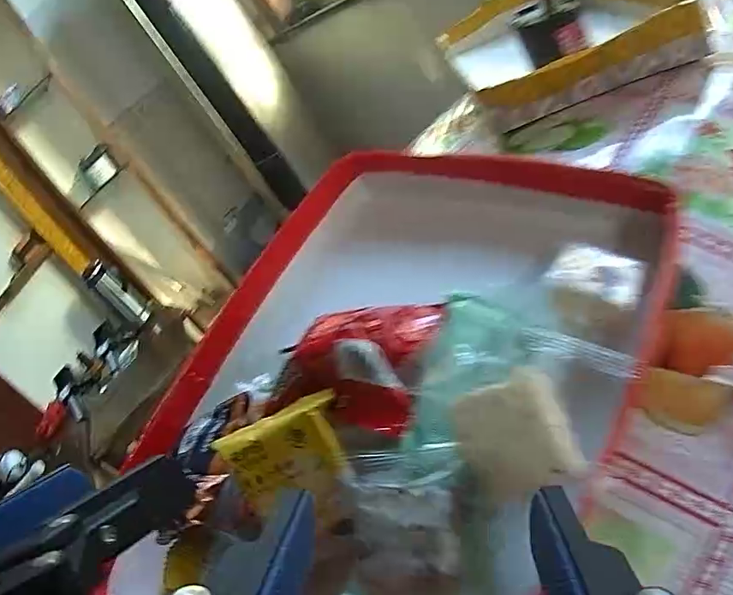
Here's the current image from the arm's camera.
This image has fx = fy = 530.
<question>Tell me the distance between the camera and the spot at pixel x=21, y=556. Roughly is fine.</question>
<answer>~0.1 metres</answer>
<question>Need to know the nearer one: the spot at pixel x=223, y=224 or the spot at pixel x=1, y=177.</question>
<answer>the spot at pixel x=1, y=177</answer>
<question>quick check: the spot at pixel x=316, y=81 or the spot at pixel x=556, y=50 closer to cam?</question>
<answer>the spot at pixel x=556, y=50</answer>
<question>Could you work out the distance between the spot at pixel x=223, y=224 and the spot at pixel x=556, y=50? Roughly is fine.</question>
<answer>~2.0 metres</answer>
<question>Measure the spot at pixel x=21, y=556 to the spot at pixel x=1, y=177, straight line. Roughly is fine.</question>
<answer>~2.0 metres</answer>
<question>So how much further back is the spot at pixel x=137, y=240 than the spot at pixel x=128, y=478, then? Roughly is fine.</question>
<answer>~1.8 metres</answer>
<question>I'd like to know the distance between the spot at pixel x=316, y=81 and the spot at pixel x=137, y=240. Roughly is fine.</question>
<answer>~0.9 metres</answer>
